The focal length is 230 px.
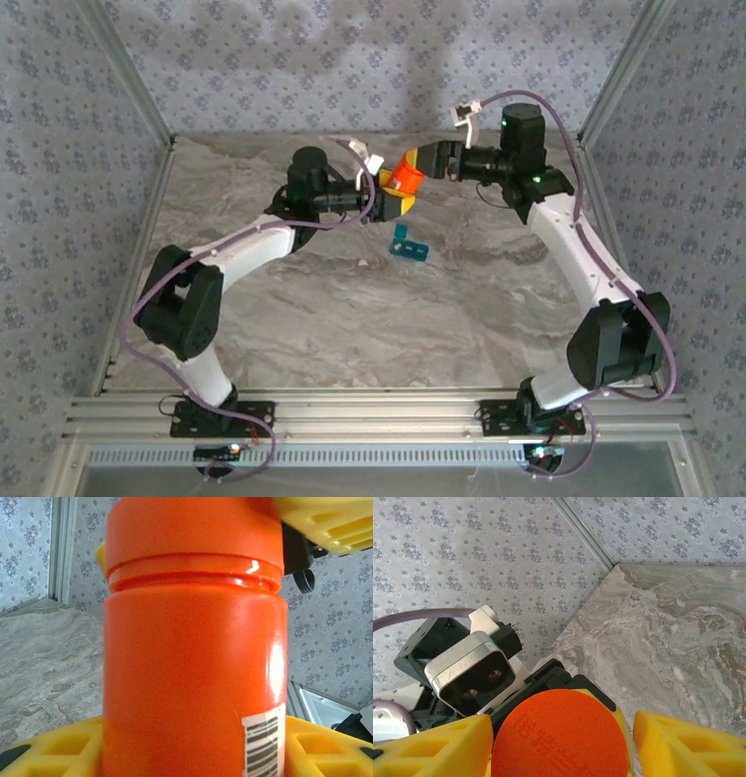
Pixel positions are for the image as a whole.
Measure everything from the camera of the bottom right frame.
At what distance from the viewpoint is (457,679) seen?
0.123 meters

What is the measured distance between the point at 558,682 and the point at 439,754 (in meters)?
0.116

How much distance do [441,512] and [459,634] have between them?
1.866 feet

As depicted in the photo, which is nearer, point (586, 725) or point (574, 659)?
point (586, 725)

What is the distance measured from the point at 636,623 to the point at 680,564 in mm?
212

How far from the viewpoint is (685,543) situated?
53.7 centimetres

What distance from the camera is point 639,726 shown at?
8.7 cm

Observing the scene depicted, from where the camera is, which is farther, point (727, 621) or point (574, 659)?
point (574, 659)

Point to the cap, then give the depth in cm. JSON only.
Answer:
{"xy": [559, 730], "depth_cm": 8.4}

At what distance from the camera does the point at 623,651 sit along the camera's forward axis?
553 mm

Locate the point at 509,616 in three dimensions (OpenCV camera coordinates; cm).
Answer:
(-17.1, -6.9, 77.1)

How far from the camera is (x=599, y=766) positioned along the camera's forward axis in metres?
0.077

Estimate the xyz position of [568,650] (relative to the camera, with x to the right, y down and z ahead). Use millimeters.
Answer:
(27, 42, 708)

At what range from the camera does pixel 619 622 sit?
62.3cm

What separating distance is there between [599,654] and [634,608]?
158 mm

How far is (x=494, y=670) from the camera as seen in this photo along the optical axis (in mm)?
140

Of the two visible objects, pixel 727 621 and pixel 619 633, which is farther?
pixel 619 633

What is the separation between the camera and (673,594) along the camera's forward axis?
0.548m
